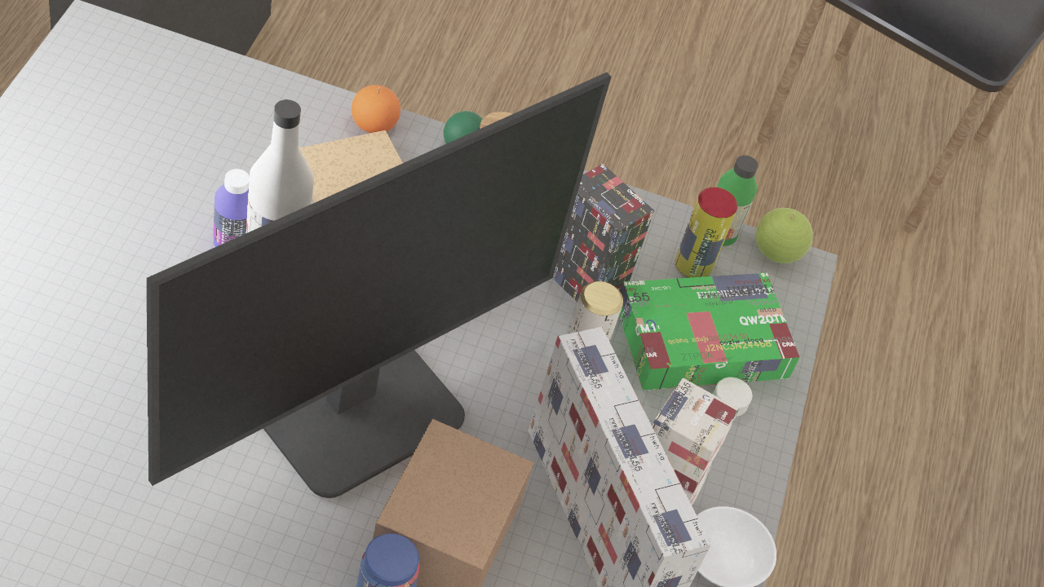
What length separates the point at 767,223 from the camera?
2.202 meters

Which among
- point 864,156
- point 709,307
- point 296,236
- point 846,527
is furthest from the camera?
point 864,156

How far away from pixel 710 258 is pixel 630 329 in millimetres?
161

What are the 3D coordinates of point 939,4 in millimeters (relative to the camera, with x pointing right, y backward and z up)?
(852, -3321, 590)

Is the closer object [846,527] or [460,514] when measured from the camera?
[460,514]

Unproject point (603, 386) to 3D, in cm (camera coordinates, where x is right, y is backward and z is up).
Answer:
(9.1, -180.9, -10.3)

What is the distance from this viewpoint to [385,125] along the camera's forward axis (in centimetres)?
222.8

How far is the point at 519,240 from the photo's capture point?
1907 mm

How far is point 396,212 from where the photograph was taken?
168.2 centimetres

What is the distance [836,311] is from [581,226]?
144.5 centimetres

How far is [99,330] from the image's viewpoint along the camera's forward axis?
1.977 meters

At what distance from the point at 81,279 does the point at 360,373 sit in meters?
0.399

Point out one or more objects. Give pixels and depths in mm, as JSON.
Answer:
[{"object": "monitor", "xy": [360, 301], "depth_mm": 1766}, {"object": "box", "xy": [602, 233], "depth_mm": 2021}]

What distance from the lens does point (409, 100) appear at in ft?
11.615

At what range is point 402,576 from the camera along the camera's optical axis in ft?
5.661

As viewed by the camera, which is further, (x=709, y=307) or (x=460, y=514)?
(x=709, y=307)

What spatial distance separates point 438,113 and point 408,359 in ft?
5.207

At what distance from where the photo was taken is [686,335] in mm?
2067
